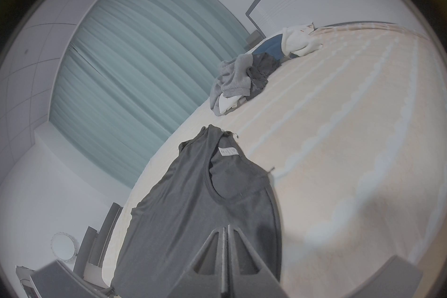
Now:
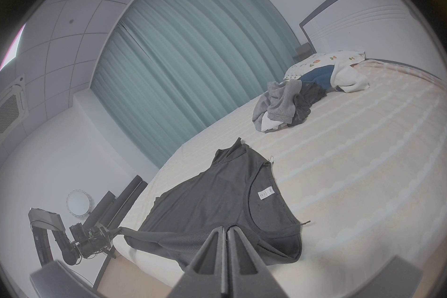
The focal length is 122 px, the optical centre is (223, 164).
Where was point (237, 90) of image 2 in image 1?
[195, 90]
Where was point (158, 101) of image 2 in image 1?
[117, 118]
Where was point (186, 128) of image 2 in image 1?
[152, 140]
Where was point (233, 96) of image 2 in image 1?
[192, 97]
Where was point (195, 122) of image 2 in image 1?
[159, 133]
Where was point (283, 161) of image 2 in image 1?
[249, 130]
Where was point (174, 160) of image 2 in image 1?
[144, 175]
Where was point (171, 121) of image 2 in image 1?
[135, 137]
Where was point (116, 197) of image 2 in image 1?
[98, 231]
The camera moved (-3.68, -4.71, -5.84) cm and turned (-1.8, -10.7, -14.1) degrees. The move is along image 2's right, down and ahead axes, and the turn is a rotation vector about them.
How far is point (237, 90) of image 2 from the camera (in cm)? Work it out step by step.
Match in image 1: (195, 90)
Lens distortion: too large to triangulate
Depth ≈ 142.7 cm
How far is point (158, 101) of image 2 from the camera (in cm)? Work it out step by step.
Match in image 1: (117, 118)
Lens distortion: too large to triangulate
Depth ≈ 163.4 cm
